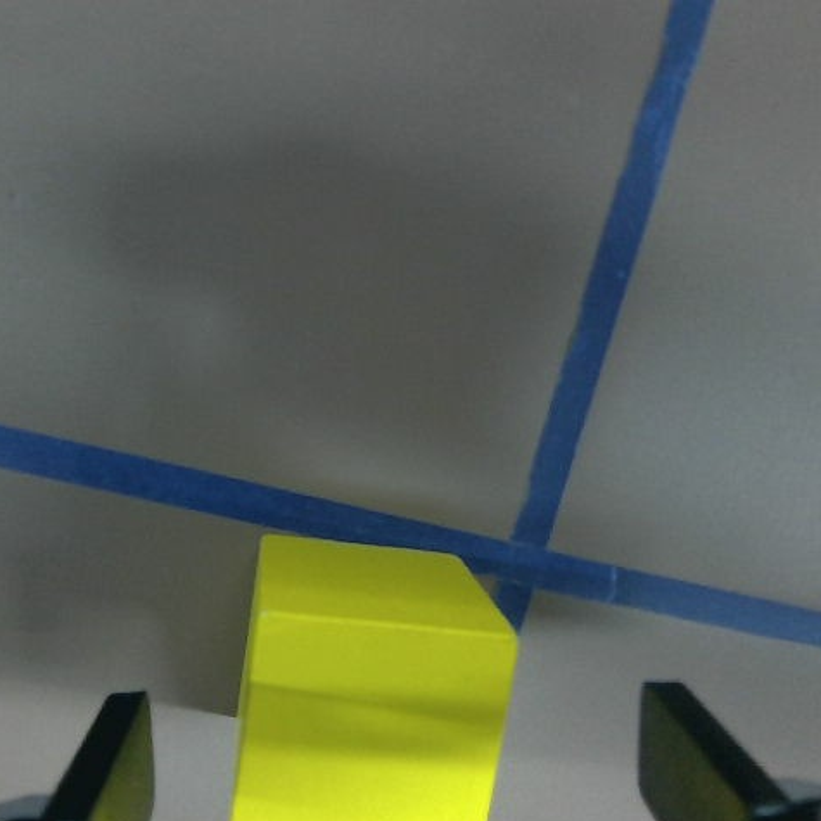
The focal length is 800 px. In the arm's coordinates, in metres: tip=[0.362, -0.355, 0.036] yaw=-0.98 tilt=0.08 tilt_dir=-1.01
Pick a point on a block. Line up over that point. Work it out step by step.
Block: pixel (375, 695)
Going straight down, the gripper lands at: (390, 705)
Gap right in the picture ≈ -0.004 m
Gap up in the picture ≈ 0.008 m
Picture right, in the arm's axes = (cos(yaw), sin(yaw)) = (cos(-0.98), sin(-0.98)) = (0.557, -0.830)
Picture up, in the arm's axes = (-sin(yaw), cos(yaw)) = (0.830, 0.557)
Move = gap right × picture right + gap up × picture up = -0.004 × (0.557, -0.830) + 0.008 × (0.830, 0.557) = (0.004, 0.008) m
Target = tip + move = (0.362, -0.355) + (0.004, 0.008) = (0.366, -0.347) m
Length of the move = √(0.004² + 0.008²) = 0.009 m
Lined up before moving (within 0.02 m)? 0.009 < 0.02, so yes
